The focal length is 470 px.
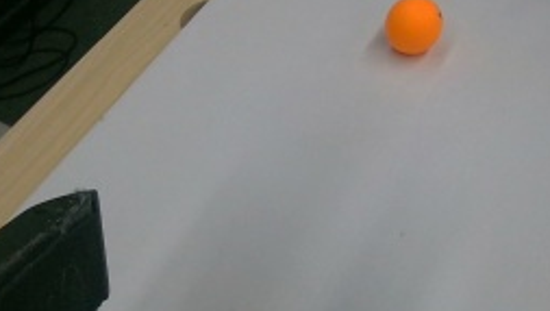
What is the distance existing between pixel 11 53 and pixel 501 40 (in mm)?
1688

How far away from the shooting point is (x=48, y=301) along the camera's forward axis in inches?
2.76

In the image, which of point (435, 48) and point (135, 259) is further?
point (435, 48)

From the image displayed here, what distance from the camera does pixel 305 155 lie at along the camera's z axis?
0.324 metres

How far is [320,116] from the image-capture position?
342mm

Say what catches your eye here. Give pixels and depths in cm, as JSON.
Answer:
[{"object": "ball", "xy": [414, 22], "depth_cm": 32.6}]

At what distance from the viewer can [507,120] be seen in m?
0.306

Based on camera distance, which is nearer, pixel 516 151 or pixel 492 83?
pixel 516 151

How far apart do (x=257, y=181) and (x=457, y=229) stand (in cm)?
13.0

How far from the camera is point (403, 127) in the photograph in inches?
12.61

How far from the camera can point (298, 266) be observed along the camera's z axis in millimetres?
276

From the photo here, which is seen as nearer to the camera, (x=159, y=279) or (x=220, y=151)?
(x=159, y=279)

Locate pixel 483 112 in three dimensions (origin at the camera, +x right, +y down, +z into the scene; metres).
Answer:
(0.141, -0.029, 0.314)

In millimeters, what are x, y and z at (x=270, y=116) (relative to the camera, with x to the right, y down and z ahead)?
(-3, -29, 352)

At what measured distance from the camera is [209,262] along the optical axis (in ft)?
0.952

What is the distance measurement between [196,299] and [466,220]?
0.542 ft

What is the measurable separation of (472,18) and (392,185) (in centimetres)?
16.8

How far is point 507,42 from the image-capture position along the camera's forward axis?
0.347m
